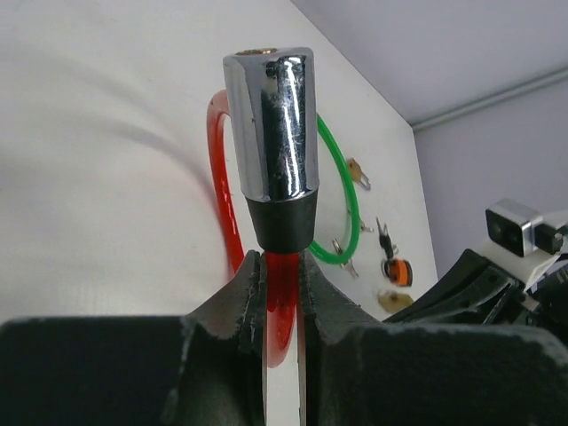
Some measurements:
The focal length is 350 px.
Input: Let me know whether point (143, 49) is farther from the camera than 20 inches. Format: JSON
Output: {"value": false}
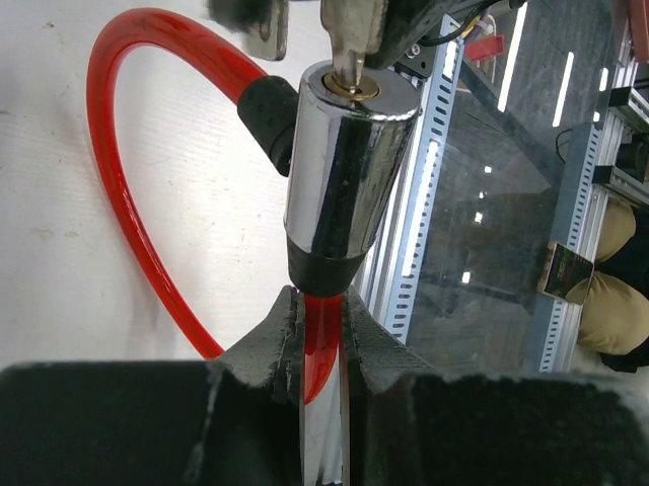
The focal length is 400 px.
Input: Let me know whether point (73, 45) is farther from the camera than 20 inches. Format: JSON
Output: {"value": false}
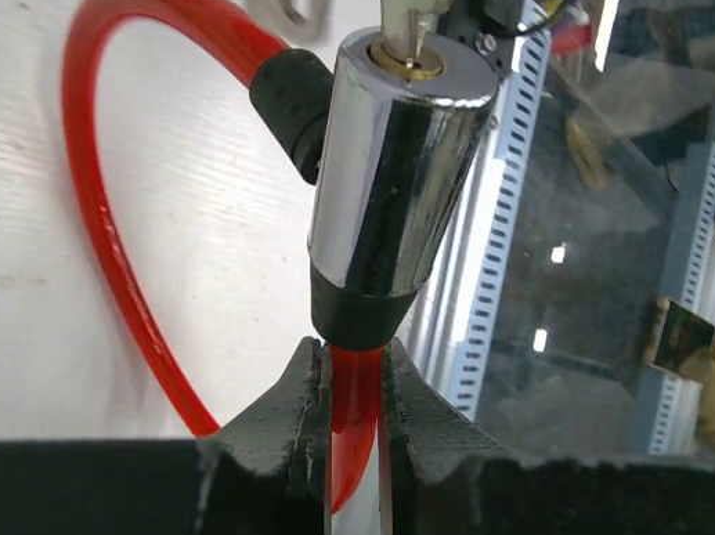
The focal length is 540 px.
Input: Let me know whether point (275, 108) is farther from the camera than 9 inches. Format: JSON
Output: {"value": false}
